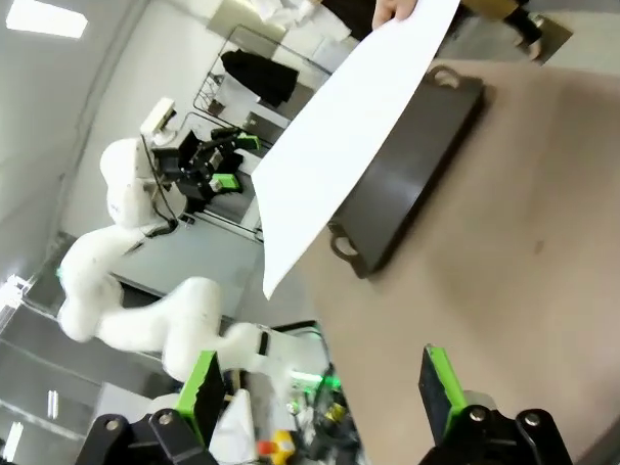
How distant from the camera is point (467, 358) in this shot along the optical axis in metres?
0.38

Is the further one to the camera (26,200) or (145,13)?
(145,13)

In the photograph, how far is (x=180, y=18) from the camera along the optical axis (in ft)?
11.69

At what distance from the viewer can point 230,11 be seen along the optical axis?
3.59 m

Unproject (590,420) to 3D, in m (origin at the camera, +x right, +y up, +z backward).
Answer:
(0.239, -0.159, -0.218)

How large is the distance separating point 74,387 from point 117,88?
3.34 metres

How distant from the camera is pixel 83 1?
2206mm

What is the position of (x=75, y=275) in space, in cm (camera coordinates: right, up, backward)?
(-56.7, -9.9, -76.3)

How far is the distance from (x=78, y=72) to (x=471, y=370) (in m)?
3.92

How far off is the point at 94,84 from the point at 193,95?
1.19 meters

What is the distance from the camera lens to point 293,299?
10.741 feet

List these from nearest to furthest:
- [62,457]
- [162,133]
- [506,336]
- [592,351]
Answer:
[592,351]
[506,336]
[162,133]
[62,457]

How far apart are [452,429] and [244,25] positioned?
4.38 m

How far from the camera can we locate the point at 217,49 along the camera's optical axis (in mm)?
3768

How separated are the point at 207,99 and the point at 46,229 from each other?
2557 mm

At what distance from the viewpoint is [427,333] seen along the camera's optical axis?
45.8 centimetres

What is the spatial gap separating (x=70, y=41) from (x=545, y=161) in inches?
136.85

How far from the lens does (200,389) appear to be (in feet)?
0.35

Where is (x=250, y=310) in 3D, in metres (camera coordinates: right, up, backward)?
(-0.720, -0.929, -4.330)

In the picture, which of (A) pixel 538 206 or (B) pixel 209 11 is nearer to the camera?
(A) pixel 538 206

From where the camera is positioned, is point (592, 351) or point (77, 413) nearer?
point (592, 351)

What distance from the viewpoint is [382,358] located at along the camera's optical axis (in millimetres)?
519

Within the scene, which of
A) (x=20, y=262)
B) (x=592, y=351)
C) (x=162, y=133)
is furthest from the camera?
(x=20, y=262)
